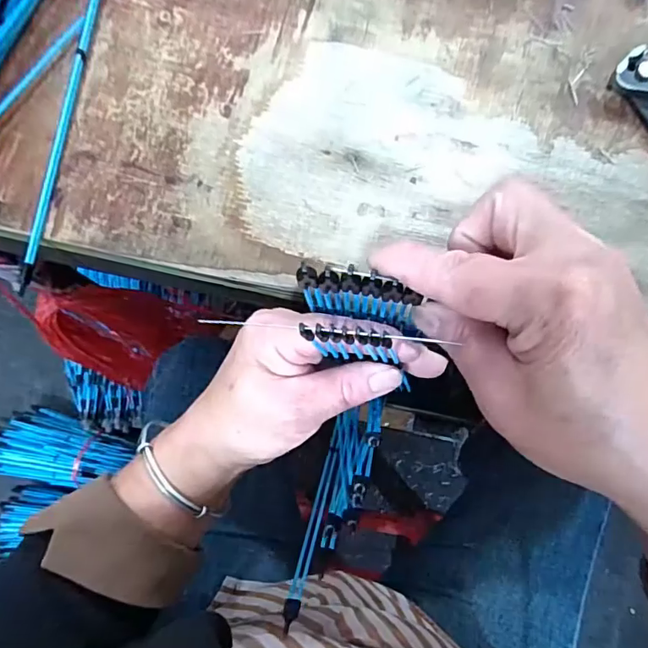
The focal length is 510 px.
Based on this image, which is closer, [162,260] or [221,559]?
[162,260]

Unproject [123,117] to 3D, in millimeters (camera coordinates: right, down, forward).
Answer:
(-115, -117, 341)

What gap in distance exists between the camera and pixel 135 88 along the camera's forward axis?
34.7 centimetres

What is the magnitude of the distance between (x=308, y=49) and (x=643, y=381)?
28.9cm

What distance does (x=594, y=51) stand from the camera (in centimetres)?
33.9

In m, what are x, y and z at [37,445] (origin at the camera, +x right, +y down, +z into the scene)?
(-0.543, 0.243, 1.018)

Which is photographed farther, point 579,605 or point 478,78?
point 579,605

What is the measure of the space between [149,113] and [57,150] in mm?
57

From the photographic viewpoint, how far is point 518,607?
0.369 metres

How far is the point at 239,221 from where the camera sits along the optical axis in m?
0.321

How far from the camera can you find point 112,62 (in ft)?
1.154

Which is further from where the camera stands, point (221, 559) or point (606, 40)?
point (221, 559)

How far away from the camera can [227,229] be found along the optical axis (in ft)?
1.049

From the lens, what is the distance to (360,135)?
331mm

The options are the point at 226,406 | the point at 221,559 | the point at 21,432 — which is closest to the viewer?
the point at 226,406

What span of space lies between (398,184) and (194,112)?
0.422 ft

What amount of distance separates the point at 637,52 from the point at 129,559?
0.407 metres

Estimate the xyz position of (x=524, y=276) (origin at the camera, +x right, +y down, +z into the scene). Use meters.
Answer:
(0.061, -0.013, 0.152)

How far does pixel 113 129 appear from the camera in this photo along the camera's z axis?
33.9 centimetres

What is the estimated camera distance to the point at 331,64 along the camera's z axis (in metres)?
0.344

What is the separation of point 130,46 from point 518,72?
0.236 meters

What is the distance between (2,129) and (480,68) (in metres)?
0.286

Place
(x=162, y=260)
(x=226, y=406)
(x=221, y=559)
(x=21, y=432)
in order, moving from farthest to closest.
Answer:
(x=21, y=432) > (x=221, y=559) > (x=162, y=260) > (x=226, y=406)
